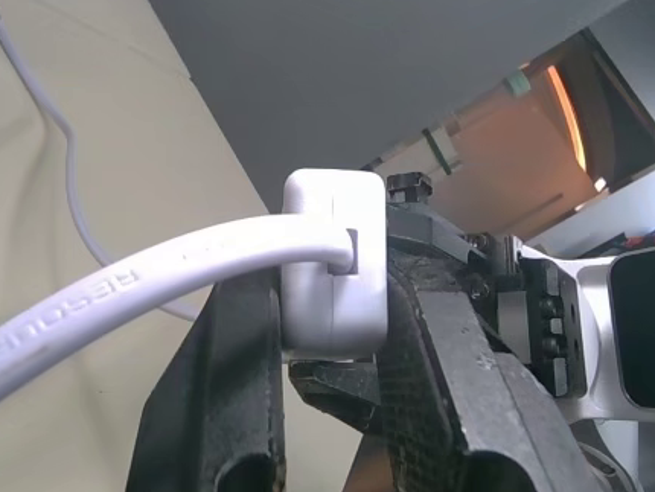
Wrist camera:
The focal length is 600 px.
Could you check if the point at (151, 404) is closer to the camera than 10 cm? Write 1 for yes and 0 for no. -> 1
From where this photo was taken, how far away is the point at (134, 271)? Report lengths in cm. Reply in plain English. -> The point at (134, 271) sits 6.4 cm from the camera.
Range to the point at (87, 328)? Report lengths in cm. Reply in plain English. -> The distance from the camera to the point at (87, 328) is 6.1 cm.
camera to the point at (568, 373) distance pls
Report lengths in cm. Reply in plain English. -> From the look of it, the point at (568, 373) is 17.4 cm from the camera.
